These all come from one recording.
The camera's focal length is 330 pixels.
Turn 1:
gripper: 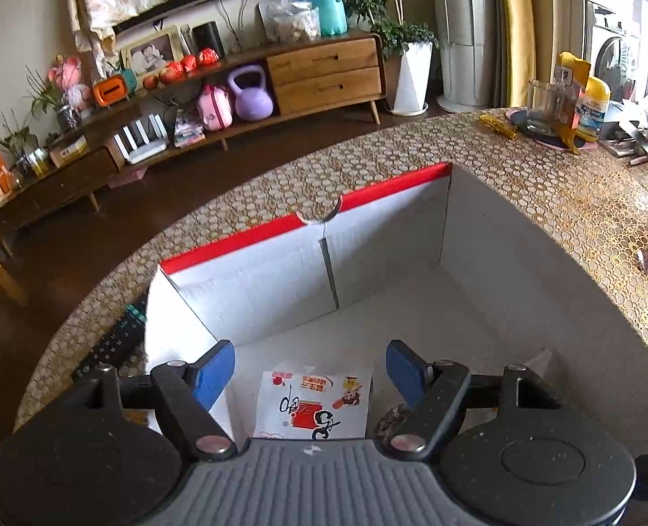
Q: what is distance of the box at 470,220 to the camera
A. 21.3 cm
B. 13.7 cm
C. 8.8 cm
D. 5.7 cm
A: A.
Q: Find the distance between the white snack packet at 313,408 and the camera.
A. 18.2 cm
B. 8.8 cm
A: A.
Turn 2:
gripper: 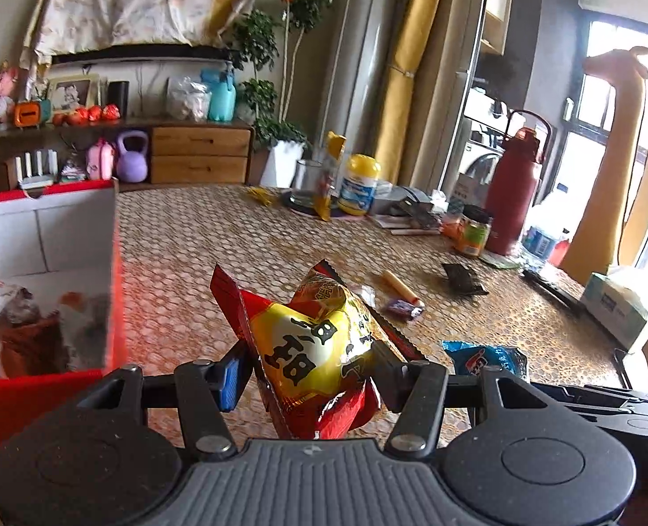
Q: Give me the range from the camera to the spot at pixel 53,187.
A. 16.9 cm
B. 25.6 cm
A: B.
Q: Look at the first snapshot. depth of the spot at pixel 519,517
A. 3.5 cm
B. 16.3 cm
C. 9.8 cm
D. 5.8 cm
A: A.
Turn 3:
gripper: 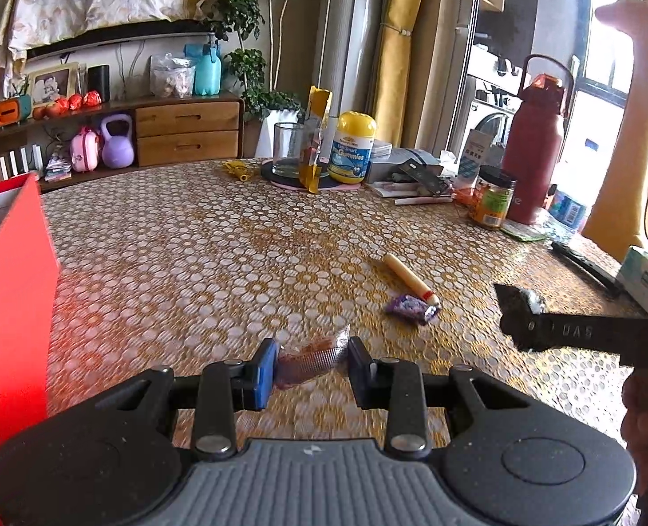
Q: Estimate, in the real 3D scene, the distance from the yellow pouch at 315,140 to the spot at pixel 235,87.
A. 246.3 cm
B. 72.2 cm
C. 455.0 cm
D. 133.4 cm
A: D.
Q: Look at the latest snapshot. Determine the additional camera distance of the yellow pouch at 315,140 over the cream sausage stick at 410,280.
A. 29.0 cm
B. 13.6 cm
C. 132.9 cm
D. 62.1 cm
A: B.
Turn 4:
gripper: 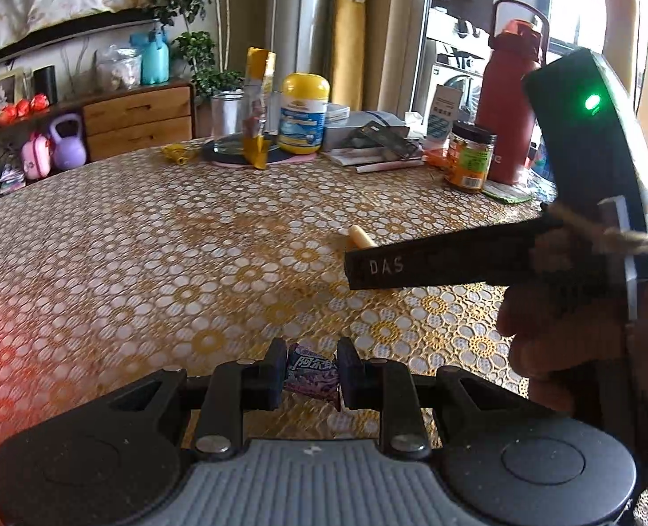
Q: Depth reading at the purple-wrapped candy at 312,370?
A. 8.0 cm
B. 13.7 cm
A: B.
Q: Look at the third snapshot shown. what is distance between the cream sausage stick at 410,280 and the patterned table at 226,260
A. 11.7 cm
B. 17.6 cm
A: B.
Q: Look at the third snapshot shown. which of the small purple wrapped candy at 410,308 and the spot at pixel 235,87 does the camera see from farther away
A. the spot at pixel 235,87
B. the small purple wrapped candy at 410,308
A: A.
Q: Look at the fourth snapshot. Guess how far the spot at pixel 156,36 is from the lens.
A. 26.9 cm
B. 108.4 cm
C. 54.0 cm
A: B.
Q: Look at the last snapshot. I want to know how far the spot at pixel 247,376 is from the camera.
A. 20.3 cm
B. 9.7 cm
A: B.
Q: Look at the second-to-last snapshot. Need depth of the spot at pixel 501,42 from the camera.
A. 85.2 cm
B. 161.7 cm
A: B.
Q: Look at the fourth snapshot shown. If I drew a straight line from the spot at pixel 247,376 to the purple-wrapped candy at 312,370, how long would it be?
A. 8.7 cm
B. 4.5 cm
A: B.
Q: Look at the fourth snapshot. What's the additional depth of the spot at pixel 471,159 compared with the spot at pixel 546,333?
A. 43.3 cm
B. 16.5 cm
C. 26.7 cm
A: C.
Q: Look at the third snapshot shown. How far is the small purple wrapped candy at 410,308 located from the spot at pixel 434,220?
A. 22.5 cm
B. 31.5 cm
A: A.
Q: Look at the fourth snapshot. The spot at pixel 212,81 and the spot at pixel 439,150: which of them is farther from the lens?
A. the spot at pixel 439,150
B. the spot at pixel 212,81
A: B.
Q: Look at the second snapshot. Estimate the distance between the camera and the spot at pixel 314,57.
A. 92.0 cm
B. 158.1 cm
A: B.
